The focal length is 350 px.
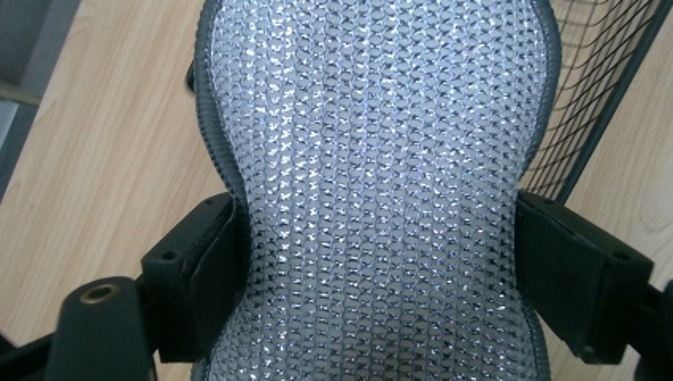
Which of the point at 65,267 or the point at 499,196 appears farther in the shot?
the point at 65,267

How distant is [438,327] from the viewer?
0.08 meters

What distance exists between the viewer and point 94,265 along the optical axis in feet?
0.99

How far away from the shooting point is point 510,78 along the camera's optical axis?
79 millimetres

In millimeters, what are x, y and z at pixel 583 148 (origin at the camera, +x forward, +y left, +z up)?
(181, -130, 22)

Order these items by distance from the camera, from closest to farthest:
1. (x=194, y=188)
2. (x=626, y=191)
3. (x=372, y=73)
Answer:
(x=372, y=73) → (x=626, y=191) → (x=194, y=188)

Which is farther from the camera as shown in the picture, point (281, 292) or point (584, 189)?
point (584, 189)

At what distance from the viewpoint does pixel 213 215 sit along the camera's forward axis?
0.08 m

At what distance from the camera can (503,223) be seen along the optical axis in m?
0.08

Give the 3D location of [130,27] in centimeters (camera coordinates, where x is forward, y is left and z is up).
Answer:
(29.7, 17.9, 14.2)

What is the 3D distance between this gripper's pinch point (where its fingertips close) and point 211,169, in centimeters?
19.2

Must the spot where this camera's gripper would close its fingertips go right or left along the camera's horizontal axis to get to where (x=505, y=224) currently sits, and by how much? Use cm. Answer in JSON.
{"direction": "right", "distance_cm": 3.1}

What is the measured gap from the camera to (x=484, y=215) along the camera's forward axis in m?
0.08

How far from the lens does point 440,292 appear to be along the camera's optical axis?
0.262 feet

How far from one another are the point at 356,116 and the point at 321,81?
11 millimetres

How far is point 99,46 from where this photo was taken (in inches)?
12.08

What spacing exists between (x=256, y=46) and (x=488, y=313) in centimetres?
8.3

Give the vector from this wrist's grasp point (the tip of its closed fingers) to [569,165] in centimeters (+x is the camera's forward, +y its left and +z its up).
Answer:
(8.8, -12.7, 2.2)

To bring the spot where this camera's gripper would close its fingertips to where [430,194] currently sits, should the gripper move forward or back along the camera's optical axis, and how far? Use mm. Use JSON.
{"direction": "back", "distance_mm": 35}

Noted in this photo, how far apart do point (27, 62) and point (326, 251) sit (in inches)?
59.79

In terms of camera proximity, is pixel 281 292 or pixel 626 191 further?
pixel 626 191

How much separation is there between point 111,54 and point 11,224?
0.20 meters

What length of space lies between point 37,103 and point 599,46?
1.42 meters

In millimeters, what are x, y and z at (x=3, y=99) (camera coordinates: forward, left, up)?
(1005, 976, 269)

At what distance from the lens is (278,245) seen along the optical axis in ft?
0.26

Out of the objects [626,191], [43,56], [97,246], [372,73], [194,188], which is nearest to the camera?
[372,73]
